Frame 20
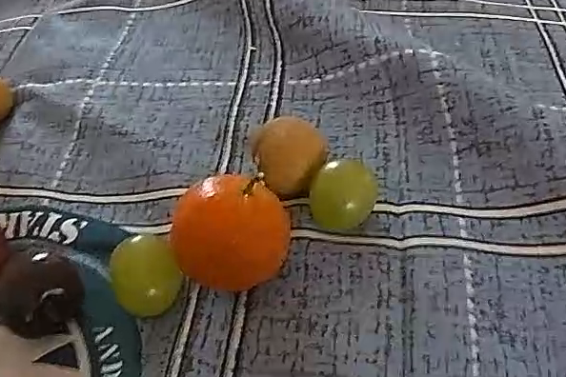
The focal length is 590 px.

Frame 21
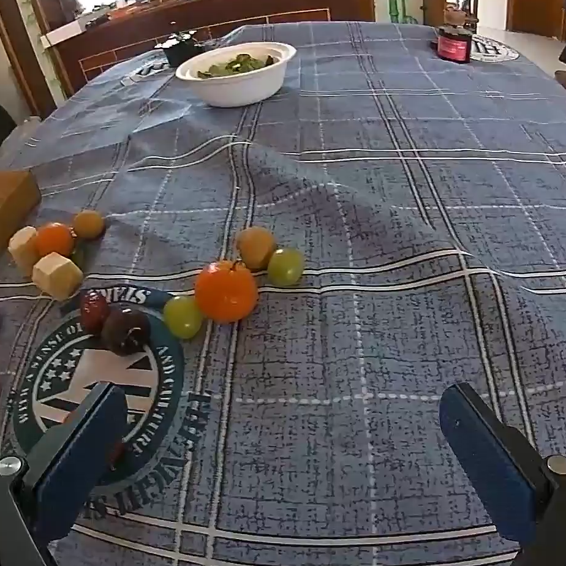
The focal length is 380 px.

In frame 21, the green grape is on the left.
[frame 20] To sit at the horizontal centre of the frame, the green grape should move right.
